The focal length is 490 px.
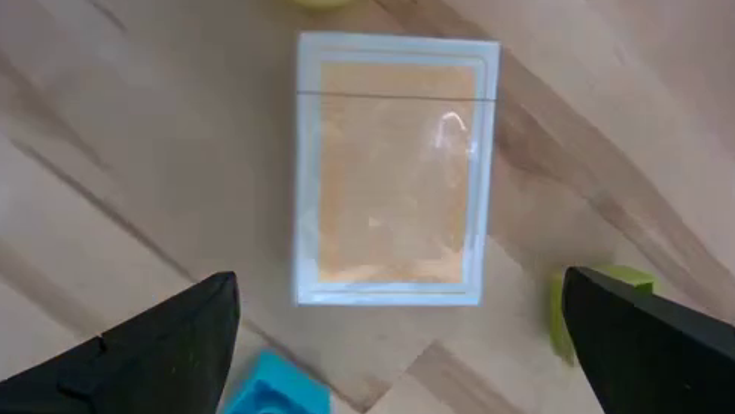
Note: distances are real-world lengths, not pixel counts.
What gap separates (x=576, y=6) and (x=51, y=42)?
0.612 feet

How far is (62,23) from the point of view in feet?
0.547

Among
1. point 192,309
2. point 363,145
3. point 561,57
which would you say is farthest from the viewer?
point 561,57

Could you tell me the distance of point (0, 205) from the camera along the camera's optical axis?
17.3 centimetres

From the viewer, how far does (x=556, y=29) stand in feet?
0.594

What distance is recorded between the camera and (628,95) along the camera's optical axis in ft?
0.614

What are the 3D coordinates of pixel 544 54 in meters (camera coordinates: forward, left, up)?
(0.182, -0.066, 0.056)

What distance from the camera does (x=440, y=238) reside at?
169 mm

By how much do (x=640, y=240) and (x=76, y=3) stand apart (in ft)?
0.745

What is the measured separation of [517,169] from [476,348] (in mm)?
73

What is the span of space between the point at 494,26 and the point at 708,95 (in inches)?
3.54

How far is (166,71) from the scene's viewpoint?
0.564ft

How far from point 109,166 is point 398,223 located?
0.346 feet

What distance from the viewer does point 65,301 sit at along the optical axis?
7.10 inches

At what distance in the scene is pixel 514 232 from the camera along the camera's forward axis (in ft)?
0.627

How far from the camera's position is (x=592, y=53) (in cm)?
18.4

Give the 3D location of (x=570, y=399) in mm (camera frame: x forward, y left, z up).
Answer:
(204, -85, -81)

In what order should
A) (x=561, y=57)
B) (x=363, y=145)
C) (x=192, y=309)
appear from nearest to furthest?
(x=192, y=309) → (x=363, y=145) → (x=561, y=57)

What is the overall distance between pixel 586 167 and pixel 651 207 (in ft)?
0.106

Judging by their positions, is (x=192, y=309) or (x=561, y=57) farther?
(x=561, y=57)

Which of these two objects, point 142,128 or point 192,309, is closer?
point 192,309

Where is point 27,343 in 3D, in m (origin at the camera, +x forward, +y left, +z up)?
(0.181, 0.128, -0.052)

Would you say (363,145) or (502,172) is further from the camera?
(502,172)
